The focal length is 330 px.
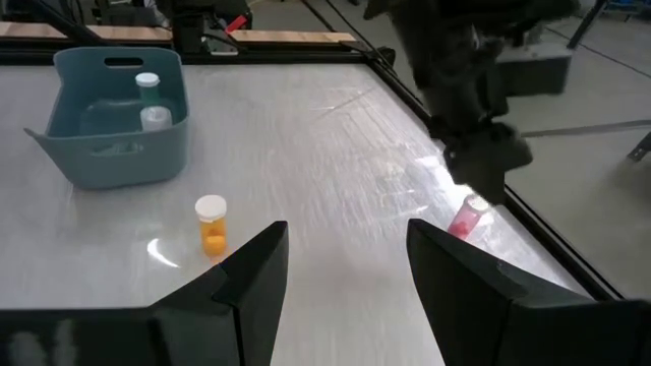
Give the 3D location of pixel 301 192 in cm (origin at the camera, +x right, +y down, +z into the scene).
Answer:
(-2.7, 1.3, 40.3)

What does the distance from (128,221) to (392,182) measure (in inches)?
12.29

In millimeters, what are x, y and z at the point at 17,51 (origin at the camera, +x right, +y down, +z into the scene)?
(-491, -210, 526)

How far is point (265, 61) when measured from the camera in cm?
65.5

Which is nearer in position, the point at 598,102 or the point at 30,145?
the point at 30,145

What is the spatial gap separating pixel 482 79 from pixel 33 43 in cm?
70.0

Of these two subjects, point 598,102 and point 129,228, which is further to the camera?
point 598,102

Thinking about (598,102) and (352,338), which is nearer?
(352,338)

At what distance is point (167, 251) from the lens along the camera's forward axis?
0.316 meters

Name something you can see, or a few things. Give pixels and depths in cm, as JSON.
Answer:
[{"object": "small pink medicine bottle", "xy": [468, 216], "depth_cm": 35.2}]

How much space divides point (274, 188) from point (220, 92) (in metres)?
0.244

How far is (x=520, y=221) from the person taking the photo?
42.7 centimetres

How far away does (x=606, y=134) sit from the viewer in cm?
265.8

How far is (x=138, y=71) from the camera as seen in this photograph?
0.459m

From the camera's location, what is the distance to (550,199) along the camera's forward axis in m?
1.921

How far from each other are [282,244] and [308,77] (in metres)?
0.591

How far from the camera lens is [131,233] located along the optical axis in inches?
12.79

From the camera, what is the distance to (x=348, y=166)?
1.489 ft
